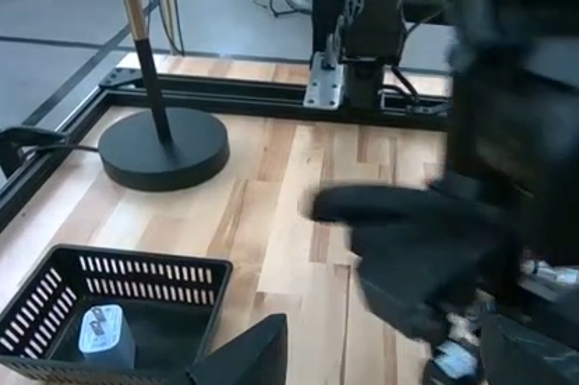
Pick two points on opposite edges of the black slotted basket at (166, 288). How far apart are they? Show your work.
True size: about 15.4 cm
Opposite edges: (7, 308), (216, 328)
Apparent size = sqrt((216 - 7)^2 + (328 - 308)^2) = 210 px
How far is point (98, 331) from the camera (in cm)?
33.4
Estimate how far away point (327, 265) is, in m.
0.459
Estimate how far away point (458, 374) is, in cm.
29.7
